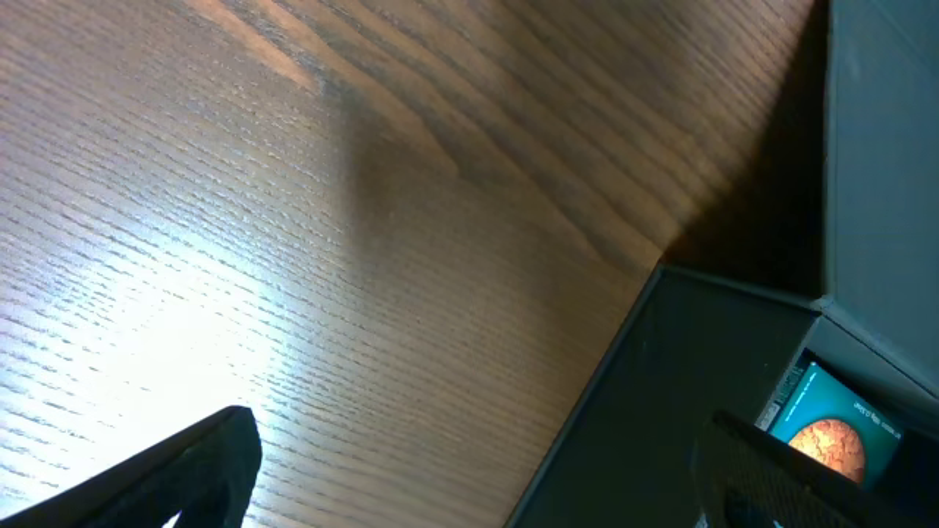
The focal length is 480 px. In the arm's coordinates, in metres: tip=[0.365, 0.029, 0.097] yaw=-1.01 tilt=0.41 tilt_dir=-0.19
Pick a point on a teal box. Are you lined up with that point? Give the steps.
Teal box: pixel (829, 424)
Going straight down, the gripper lands at: (395, 305)
Error right in the image ~ 0.191 m
Error up in the image ~ -0.057 m
Image right, in the arm's axes = (cos(yaw), sin(yaw)) = (cos(-1.01), sin(-1.01)) = (0.532, -0.847)
Image up, in the arm's axes = (-sin(yaw), cos(yaw)) = (0.847, 0.532)
Move = error right * image right + error up * image up = 0.191 * (0.532, -0.847) + (-0.057) * (0.847, 0.532) = (0.053, -0.192) m
Goal = tip + move = (0.365, 0.029) + (0.053, -0.192) = (0.418, -0.163) m
Length of the move = sqrt(0.053**2 + (-0.192)**2) = 0.199 m
Lined up (within 0.02 m)? 0.199 >= 0.02, so no
